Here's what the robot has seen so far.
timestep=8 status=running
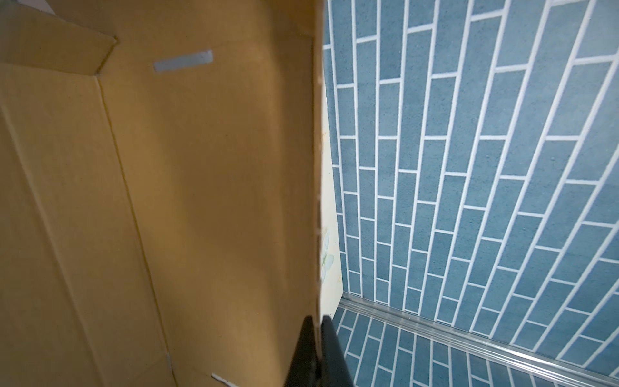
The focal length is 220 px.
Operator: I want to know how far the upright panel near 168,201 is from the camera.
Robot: 15.7 centimeters
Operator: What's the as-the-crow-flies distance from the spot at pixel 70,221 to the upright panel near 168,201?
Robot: 6.7 centimeters
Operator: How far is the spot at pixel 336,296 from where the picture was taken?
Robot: 62.2 centimeters
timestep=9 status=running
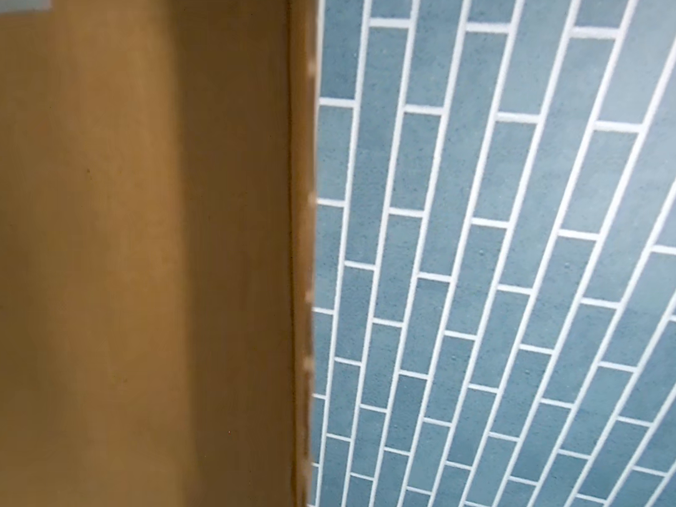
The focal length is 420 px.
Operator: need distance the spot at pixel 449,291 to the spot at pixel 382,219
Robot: 10.7 centimeters
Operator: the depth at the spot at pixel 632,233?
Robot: 43.4 centimeters
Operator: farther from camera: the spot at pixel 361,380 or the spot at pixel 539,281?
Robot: the spot at pixel 361,380
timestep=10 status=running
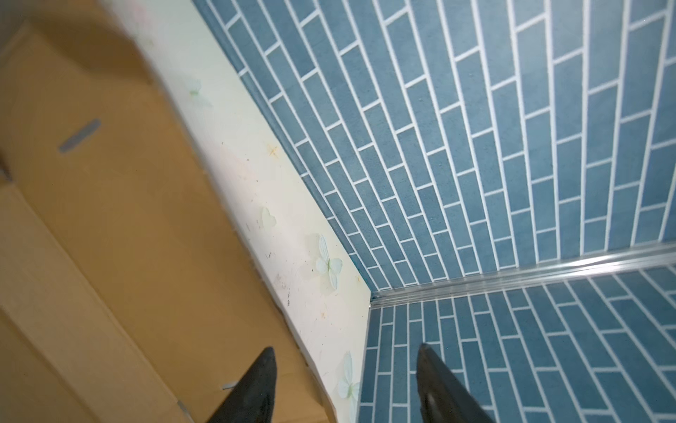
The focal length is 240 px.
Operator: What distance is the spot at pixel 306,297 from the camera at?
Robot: 44.7 centimeters
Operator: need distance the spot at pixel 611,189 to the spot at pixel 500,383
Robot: 40.6 centimeters
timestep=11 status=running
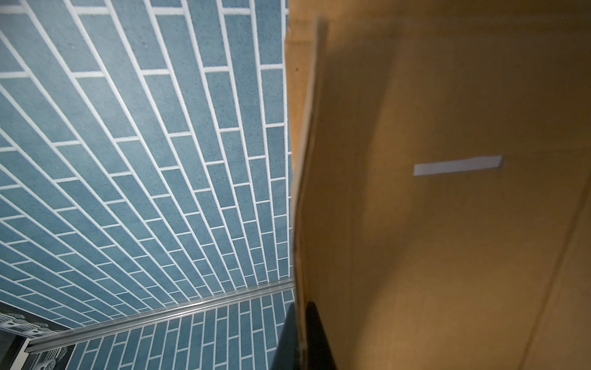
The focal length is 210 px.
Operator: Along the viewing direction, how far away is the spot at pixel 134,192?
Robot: 41.5 centimeters
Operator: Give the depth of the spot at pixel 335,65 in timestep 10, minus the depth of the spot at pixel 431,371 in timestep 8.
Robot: -12.2 centimeters
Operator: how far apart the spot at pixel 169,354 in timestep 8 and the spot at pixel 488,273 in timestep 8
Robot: 58.2 centimeters
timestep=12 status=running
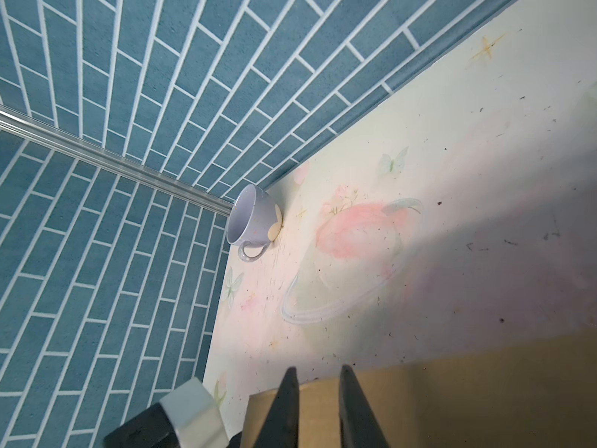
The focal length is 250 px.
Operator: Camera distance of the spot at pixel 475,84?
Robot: 27.5 centimeters
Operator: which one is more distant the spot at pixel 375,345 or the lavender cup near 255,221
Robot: the lavender cup near 255,221
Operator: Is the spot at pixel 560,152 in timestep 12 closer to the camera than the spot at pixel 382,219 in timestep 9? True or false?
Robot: true
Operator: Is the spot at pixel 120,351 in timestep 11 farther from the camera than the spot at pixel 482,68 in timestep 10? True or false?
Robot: true
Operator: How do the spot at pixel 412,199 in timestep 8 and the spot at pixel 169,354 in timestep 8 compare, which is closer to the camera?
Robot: the spot at pixel 169,354 in timestep 8
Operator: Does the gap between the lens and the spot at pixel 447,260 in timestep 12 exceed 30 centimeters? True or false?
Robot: false
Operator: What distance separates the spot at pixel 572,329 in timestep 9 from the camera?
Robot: 47.5 centimeters
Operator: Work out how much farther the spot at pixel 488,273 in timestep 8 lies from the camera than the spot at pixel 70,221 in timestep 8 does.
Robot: 32.1 centimeters
